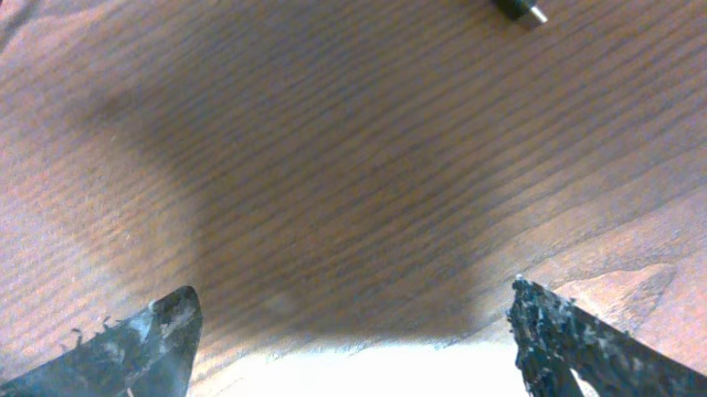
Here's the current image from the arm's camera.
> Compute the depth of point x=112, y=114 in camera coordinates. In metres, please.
Roughly 0.132 m.
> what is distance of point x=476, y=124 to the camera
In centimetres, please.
Roughly 12.4 cm.
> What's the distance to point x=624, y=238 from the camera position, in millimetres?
Roughly 119 mm.
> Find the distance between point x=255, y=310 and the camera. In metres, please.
Roughly 0.124 m.
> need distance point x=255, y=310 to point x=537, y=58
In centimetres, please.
Roughly 13.2 cm.
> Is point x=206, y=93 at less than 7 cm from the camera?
No.
